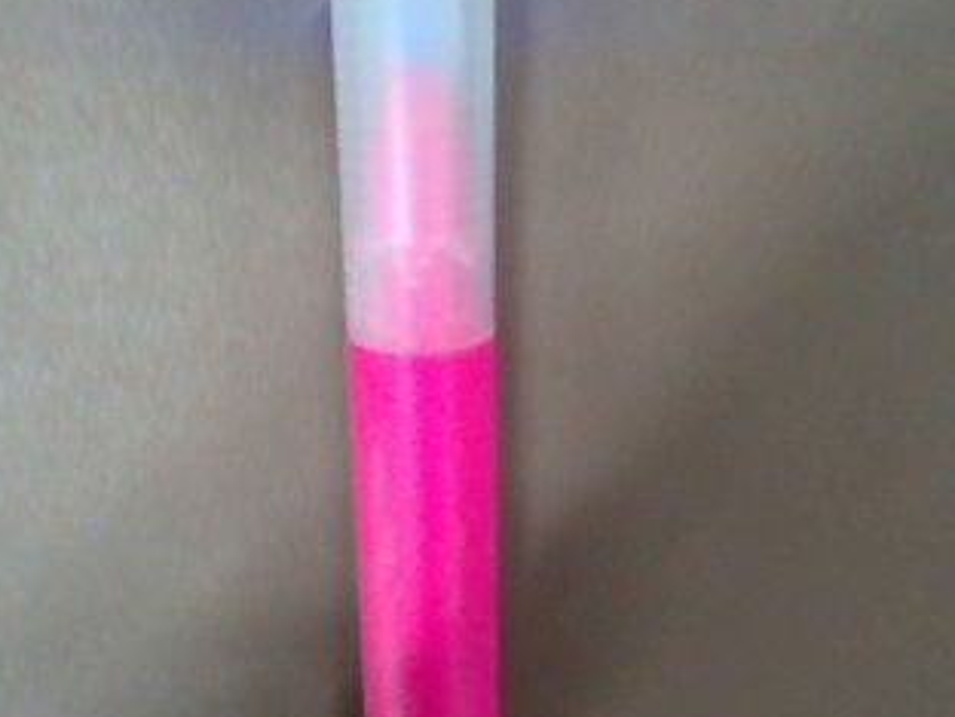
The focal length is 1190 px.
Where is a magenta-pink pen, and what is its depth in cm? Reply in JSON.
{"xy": [408, 19], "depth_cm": 10.4}
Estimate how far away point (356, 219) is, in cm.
11.2
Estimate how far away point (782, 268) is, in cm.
12.8
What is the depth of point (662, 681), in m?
0.146
